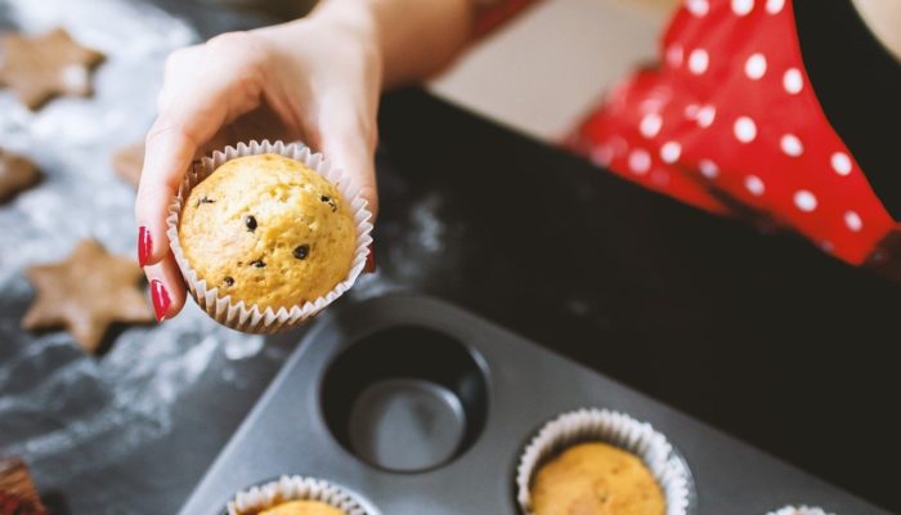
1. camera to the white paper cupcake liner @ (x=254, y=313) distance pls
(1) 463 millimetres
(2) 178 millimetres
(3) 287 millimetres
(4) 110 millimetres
1
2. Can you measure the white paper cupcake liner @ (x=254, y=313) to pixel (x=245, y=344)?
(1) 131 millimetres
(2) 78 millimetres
2
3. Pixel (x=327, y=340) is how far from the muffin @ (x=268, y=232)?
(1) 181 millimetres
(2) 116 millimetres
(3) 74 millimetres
3
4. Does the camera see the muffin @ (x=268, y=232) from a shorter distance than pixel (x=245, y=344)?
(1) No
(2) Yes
2
